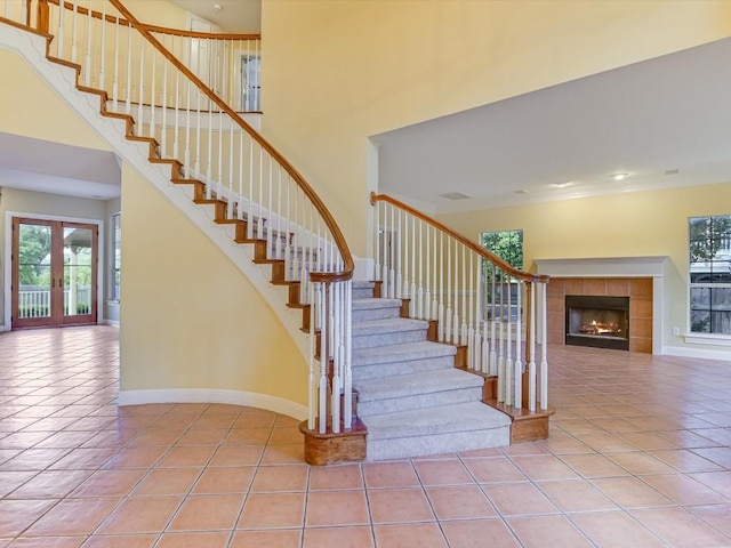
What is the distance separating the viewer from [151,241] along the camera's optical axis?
12.4 ft

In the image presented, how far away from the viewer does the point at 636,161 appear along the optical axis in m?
5.14

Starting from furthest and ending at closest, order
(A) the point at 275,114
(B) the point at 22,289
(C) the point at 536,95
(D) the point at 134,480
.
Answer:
(B) the point at 22,289, (A) the point at 275,114, (C) the point at 536,95, (D) the point at 134,480

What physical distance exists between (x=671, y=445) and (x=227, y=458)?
3.05 metres

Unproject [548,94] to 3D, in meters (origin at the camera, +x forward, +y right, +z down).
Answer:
(3.21, 1.45, -1.42)

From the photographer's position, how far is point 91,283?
9.29 m

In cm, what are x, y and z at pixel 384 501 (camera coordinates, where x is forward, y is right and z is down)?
(214, 10, 120)

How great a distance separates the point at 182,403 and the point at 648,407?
4.31 meters

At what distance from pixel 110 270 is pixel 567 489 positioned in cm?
1014

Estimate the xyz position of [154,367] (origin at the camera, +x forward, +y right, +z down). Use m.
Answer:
(3.82, -1.98, 0.88)

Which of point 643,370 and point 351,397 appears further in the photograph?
point 643,370

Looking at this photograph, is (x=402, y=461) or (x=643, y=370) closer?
(x=402, y=461)

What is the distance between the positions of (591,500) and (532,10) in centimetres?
338

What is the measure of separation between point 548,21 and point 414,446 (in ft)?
10.7

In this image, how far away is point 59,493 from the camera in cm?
218

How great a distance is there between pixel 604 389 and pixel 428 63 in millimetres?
3766

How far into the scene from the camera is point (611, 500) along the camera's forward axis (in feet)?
7.05

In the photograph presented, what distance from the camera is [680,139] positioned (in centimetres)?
433

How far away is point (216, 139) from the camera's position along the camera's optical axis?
456 cm

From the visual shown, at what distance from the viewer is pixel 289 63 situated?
192 inches

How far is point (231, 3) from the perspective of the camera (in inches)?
239

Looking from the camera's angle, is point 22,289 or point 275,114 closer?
point 275,114

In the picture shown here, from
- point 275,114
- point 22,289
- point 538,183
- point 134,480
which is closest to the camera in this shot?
point 134,480
